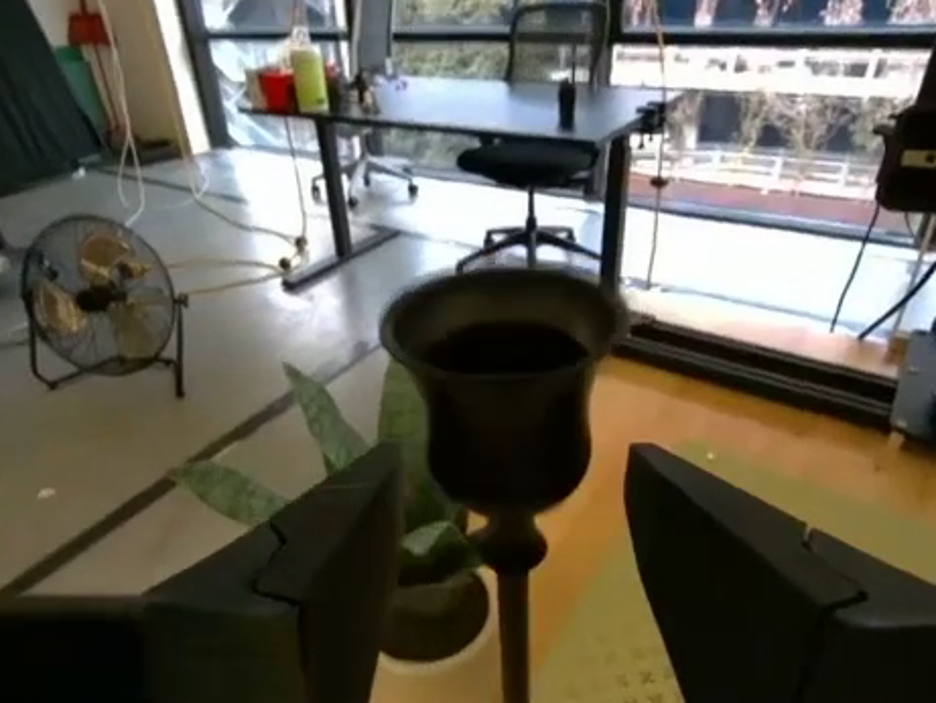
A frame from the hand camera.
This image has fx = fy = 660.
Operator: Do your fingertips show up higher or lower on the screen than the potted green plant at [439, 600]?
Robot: Higher
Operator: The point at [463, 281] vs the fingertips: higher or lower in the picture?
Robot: Higher
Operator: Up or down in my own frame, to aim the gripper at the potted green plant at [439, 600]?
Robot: Down
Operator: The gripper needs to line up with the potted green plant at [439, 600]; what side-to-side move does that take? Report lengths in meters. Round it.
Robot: 0.02 meters to the left
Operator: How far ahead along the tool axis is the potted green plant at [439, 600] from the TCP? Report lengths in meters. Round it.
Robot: Approximately 0.20 meters
